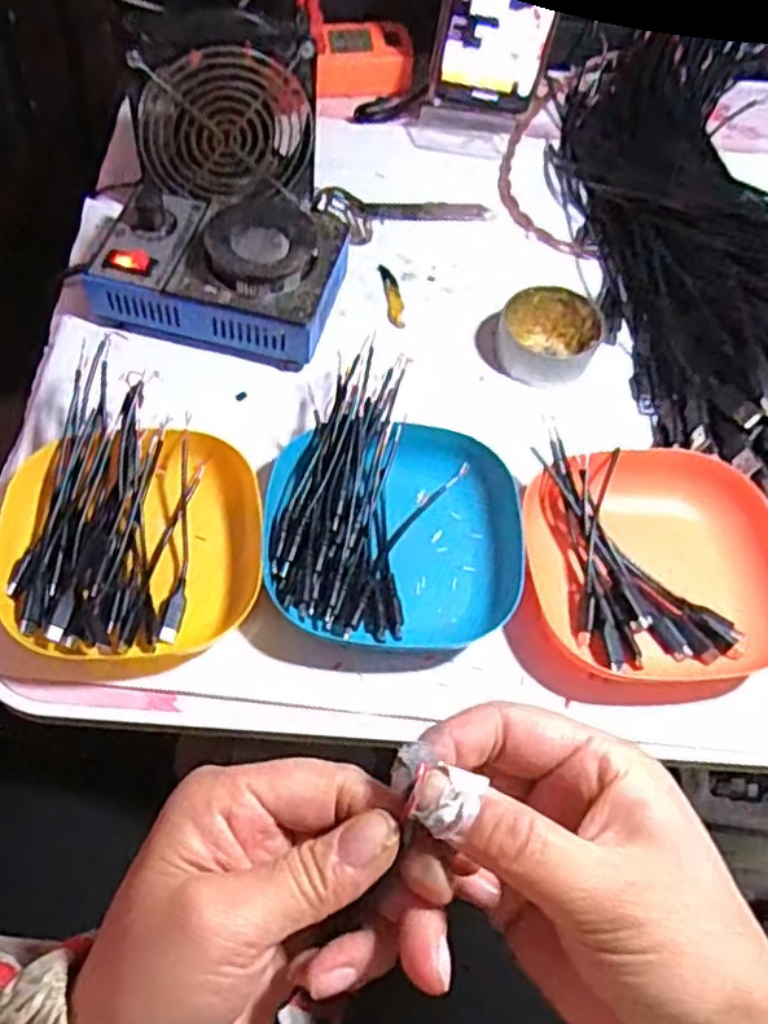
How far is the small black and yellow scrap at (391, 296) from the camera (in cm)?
54.9
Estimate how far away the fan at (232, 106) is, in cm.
52.3
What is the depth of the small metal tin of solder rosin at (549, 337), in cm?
52.0
